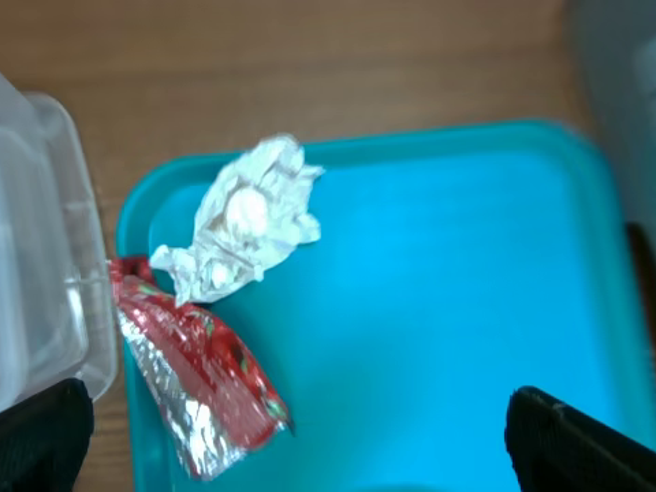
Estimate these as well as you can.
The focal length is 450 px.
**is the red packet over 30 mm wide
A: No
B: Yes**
B: Yes

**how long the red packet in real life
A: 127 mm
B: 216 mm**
A: 127 mm

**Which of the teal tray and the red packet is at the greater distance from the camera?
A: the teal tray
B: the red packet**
A: the teal tray

